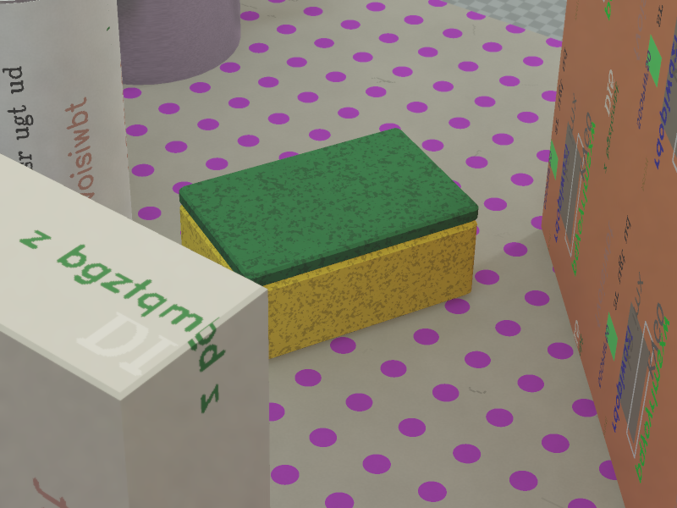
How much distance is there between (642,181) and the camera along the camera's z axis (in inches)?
18.61

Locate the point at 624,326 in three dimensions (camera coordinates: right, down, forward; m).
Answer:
(0.087, 0.022, 0.499)

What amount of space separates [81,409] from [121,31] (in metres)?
0.423

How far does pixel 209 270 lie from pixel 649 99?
20.2 cm

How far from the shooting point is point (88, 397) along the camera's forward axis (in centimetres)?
27.9

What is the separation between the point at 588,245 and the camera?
1.786 ft

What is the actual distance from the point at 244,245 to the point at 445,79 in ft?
0.639

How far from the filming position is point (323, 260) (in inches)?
21.40

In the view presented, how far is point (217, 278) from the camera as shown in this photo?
29.8 cm

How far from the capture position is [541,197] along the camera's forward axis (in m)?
0.639

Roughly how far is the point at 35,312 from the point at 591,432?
0.284 meters

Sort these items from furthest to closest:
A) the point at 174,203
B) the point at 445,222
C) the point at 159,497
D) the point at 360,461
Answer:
the point at 174,203
the point at 445,222
the point at 360,461
the point at 159,497

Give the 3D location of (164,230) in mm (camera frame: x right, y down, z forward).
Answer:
(-65, -9, 618)

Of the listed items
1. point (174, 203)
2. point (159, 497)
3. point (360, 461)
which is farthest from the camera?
point (174, 203)

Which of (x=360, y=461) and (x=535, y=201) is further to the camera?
(x=535, y=201)

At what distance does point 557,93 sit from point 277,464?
17.1 centimetres

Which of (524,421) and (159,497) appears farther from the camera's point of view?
(524,421)

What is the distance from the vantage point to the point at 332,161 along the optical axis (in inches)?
23.09

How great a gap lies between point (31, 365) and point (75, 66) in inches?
10.49

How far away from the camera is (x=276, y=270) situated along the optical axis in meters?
0.536

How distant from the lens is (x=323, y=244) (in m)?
0.547

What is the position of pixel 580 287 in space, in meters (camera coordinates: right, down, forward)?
(0.082, 0.011, 0.558)

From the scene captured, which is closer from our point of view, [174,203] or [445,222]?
[445,222]
